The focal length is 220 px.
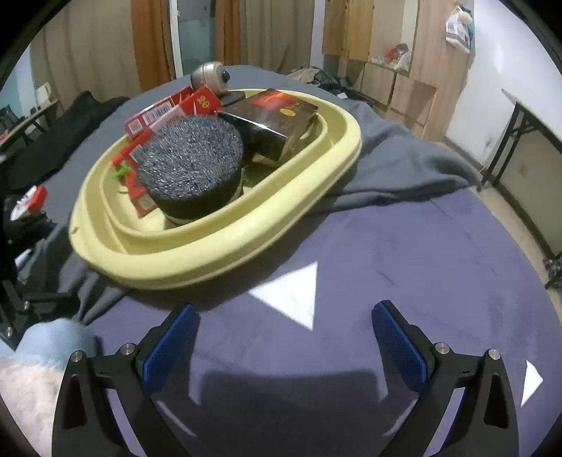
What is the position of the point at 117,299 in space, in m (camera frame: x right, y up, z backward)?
(-0.127, -0.047, -0.129)

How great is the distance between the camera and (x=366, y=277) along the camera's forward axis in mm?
139

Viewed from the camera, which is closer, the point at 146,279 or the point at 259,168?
the point at 146,279

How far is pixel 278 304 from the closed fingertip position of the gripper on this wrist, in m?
0.005

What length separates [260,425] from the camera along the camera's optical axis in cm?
8.7

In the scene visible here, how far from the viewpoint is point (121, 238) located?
0.134m

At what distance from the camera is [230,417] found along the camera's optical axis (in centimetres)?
9.0

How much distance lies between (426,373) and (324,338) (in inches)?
2.67

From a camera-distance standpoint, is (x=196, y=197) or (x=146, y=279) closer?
(x=146, y=279)

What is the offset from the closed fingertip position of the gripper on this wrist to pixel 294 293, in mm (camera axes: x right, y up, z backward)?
(7, 2, -6)

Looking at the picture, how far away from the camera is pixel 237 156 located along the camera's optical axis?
136 millimetres

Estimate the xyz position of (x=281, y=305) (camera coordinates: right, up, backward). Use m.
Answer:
(0.000, -0.041, -0.131)

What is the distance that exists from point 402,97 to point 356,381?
183.7 centimetres

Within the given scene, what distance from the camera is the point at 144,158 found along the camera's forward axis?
115mm

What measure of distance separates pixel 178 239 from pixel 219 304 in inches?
1.90

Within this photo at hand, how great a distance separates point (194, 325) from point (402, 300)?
5.25 inches

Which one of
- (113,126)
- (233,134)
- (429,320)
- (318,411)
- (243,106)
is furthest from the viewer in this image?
(113,126)

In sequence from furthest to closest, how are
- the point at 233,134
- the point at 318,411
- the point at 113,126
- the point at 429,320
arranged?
the point at 113,126 > the point at 233,134 > the point at 429,320 > the point at 318,411

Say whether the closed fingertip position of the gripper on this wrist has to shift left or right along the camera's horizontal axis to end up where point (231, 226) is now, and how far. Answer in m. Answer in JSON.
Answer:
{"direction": "left", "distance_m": 0.026}

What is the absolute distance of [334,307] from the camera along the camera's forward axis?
0.129 m

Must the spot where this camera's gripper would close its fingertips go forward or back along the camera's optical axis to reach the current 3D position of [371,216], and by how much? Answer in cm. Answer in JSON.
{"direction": "forward", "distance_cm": 4.2}

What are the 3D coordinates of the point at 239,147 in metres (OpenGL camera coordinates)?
(-0.029, 0.063, -0.138)

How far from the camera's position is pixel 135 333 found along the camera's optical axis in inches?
4.62

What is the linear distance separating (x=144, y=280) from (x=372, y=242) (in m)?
0.154

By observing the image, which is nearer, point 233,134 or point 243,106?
point 233,134

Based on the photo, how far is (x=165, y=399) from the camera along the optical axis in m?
0.094

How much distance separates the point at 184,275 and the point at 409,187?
7.58 inches
